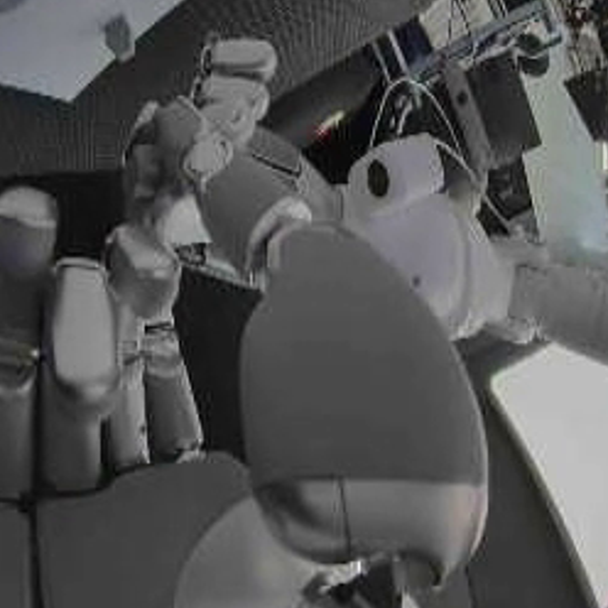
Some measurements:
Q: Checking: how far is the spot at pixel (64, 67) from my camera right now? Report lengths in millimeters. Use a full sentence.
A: The distance between the lens and the spot at pixel (64, 67) is 172 millimeters.
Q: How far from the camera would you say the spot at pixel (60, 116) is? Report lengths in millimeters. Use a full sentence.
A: In camera coordinates, the spot at pixel (60, 116) has a depth of 223 millimeters.
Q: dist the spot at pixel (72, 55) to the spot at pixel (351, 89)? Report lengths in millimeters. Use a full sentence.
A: The direct distance between the spot at pixel (72, 55) and the spot at pixel (351, 89) works out to 1392 millimeters.
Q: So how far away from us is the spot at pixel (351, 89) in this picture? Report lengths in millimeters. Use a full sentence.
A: In this image, the depth of the spot at pixel (351, 89) is roughly 1358 millimeters.
